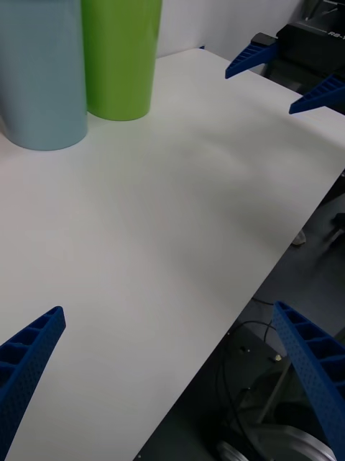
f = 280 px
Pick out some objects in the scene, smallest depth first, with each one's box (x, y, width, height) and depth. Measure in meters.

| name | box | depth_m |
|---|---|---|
| light blue cup | [0, 0, 87, 151] | 0.429 |
| green cup | [82, 0, 80, 120] | 0.468 |

